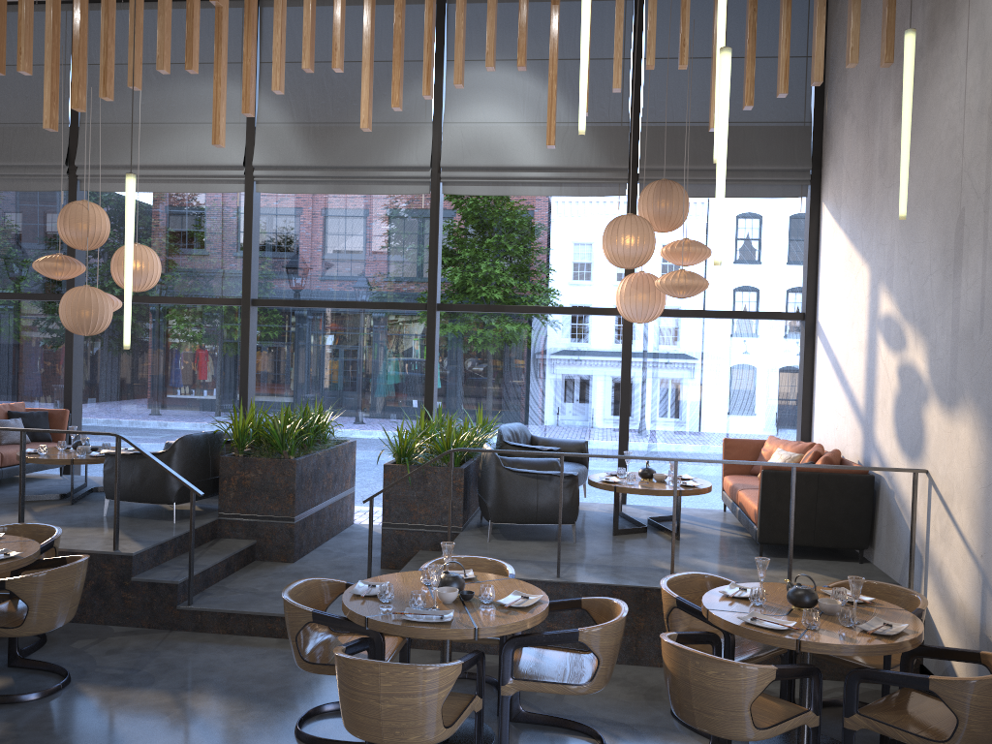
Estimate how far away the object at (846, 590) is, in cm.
476.7
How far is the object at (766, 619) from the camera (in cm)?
424.3
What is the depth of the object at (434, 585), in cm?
431.9
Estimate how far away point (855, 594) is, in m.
4.301
